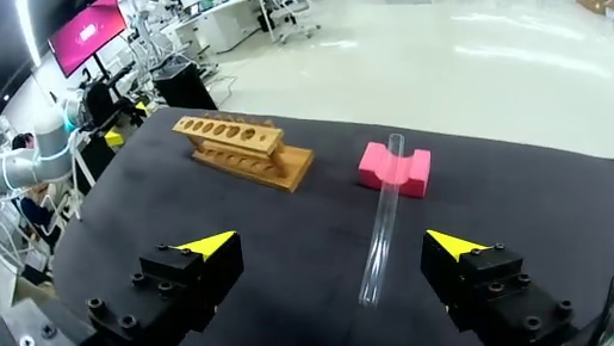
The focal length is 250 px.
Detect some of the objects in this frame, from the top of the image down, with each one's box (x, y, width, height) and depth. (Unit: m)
- wooden test tube rack: [173, 116, 141, 76], 0.286 m
- clear glass test tube: [359, 134, 45, 173], 0.229 m
- pink block: [359, 142, 71, 56], 0.271 m

